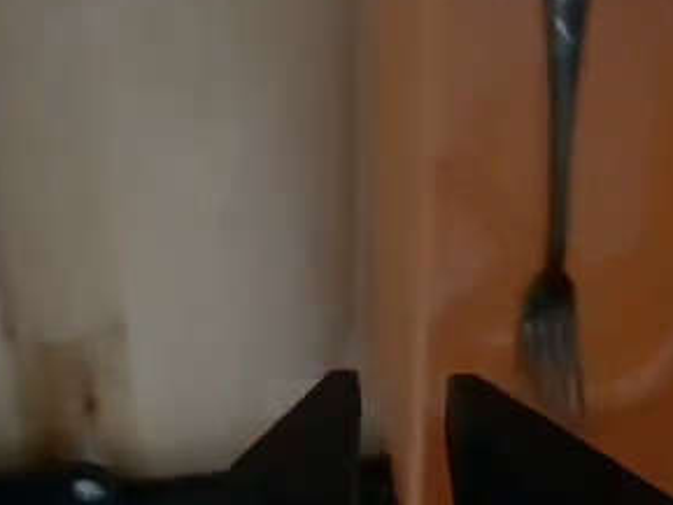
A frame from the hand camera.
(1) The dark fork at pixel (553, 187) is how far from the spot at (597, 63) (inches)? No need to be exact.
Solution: 2 inches.
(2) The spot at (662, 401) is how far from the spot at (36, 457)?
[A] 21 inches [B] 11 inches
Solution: [B]
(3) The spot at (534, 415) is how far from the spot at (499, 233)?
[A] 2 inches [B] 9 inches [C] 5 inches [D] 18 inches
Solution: [B]
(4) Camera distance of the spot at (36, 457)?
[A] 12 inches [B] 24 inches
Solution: [A]
